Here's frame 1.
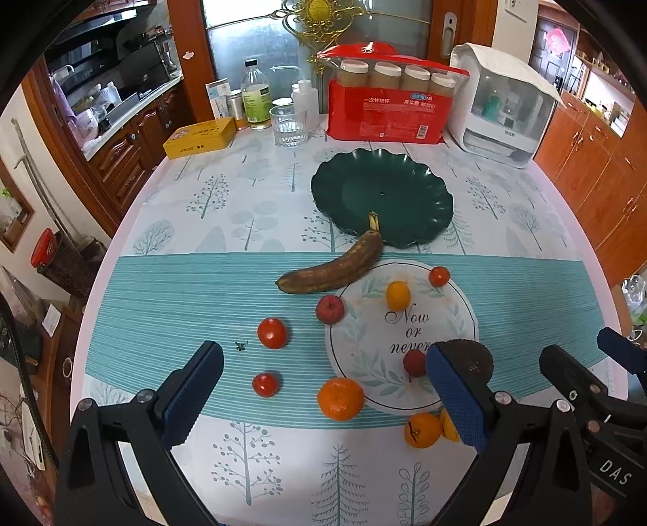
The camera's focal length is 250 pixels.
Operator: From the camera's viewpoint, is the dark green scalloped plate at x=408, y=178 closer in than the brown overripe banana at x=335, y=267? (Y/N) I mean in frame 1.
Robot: N
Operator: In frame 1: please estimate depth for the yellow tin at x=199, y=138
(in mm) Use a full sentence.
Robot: Along the camera's viewing axis, the yellow tin at x=199, y=138 is 489 mm out.
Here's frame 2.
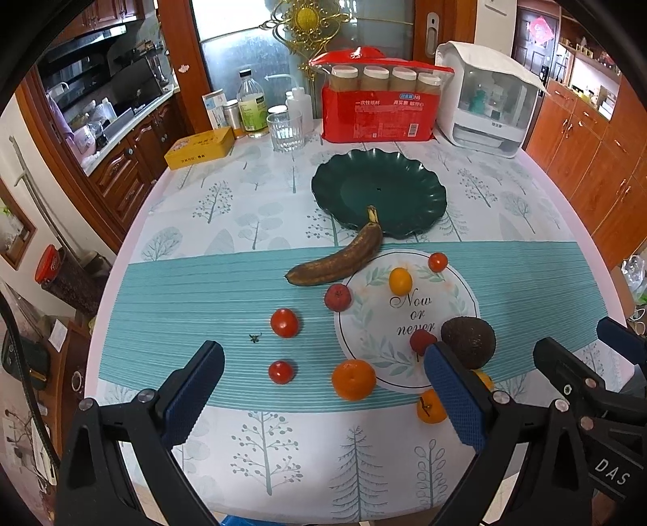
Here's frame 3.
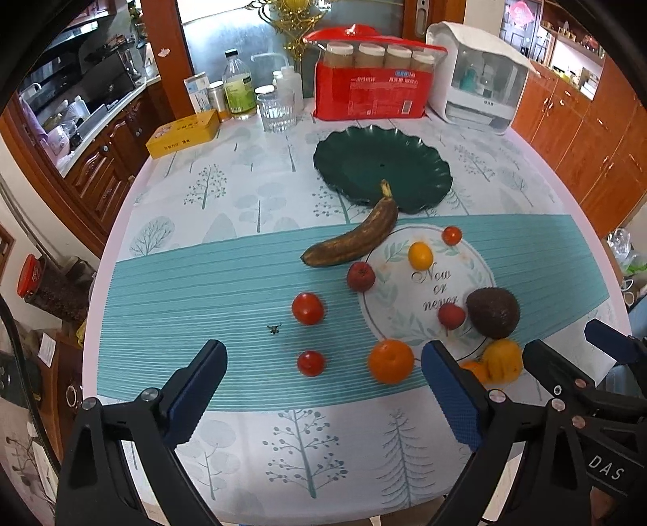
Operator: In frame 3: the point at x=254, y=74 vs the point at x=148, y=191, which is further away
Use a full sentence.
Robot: Ranking the point at x=254, y=74 and the point at x=148, y=191 by depth, the farther comes out as the point at x=254, y=74.
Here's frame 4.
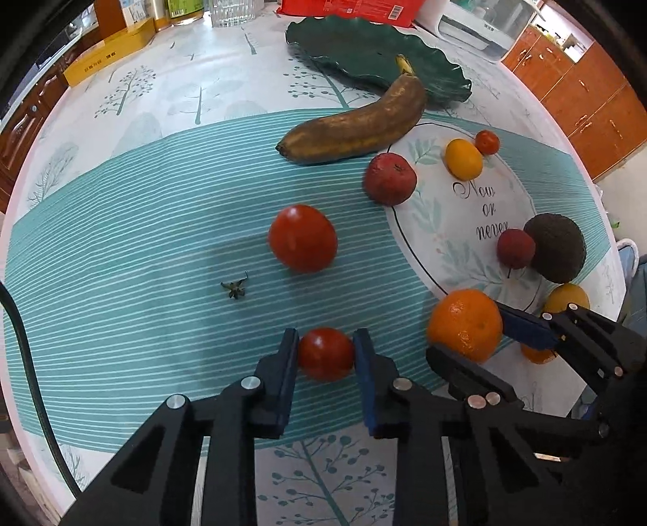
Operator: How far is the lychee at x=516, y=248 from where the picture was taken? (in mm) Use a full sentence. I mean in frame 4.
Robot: The lychee at x=516, y=248 appears at a camera distance of 145 mm.
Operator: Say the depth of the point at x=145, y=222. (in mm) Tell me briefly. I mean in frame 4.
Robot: The depth of the point at x=145, y=222 is 132 mm.
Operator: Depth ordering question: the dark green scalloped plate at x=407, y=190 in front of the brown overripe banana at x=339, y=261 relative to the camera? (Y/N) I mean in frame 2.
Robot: N
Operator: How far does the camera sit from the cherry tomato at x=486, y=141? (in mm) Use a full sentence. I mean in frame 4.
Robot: The distance between the camera and the cherry tomato at x=486, y=141 comes out to 184 mm.
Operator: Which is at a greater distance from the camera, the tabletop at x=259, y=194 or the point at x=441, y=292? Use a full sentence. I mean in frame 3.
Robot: Looking at the tabletop at x=259, y=194 and the point at x=441, y=292, the one further back is the tabletop at x=259, y=194.
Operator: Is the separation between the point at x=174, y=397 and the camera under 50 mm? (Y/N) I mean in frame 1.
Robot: N
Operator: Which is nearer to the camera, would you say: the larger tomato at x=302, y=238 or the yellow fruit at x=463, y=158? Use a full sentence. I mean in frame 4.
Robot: Comparing the larger tomato at x=302, y=238 and the yellow fruit at x=463, y=158, the smaller distance from the camera belongs to the larger tomato.
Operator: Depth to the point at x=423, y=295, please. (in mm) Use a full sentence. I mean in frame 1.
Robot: Looking through the camera, the point at x=423, y=295 is about 312 mm away.
